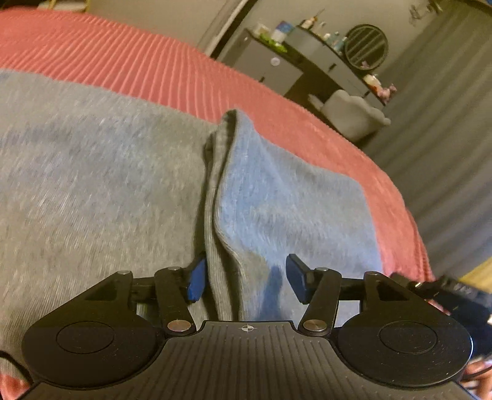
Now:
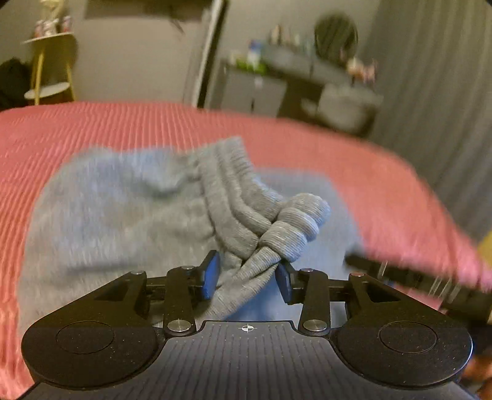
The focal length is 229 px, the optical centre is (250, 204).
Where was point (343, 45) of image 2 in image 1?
[367, 59]
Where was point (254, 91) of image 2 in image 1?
[268, 67]
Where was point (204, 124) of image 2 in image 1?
[219, 75]
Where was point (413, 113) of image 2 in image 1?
[414, 144]
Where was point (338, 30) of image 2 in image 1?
[368, 43]
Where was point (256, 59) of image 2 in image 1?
[280, 41]
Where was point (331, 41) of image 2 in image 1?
[358, 49]
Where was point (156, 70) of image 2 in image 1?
[177, 19]
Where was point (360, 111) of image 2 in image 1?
[366, 122]
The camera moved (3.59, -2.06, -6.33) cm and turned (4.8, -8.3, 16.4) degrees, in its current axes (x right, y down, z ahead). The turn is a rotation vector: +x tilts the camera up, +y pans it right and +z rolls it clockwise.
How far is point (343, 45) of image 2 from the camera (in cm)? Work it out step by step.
Match in image 1: (367, 59)
Lens distortion: too large to triangulate
Depth ≈ 146.4 cm
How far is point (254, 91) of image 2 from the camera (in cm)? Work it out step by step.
Match in image 1: (268, 67)
Lens distortion: too large to triangulate
Depth ≈ 128.7 cm
